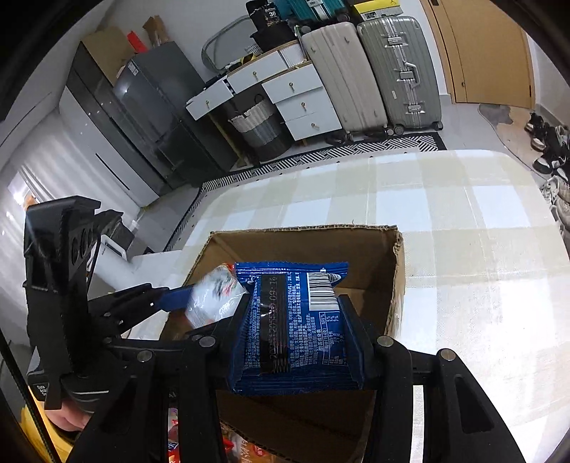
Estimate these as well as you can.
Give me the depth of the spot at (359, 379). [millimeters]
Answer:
67 millimeters
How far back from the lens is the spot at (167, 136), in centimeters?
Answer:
161.7 centimeters
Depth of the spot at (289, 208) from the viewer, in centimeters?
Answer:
37.5 centimeters
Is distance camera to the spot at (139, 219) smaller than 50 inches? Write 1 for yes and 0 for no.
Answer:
0
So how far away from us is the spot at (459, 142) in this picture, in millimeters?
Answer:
921 millimeters
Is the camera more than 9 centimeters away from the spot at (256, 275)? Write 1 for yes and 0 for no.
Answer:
1
